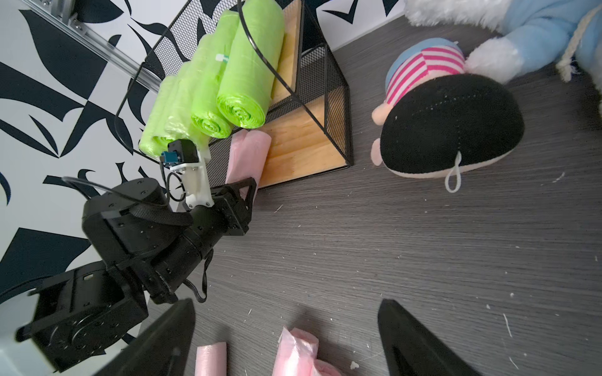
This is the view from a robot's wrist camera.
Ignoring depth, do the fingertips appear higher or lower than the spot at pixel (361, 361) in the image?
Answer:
The fingertips are higher in the image.
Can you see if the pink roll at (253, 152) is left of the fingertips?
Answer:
yep
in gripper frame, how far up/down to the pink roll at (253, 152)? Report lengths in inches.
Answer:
Shift 1.5 inches down.
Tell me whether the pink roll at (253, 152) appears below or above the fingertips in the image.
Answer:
The pink roll at (253, 152) appears above the fingertips in the image.
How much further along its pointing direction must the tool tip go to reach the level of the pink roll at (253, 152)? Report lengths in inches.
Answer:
It's 13.4 inches.
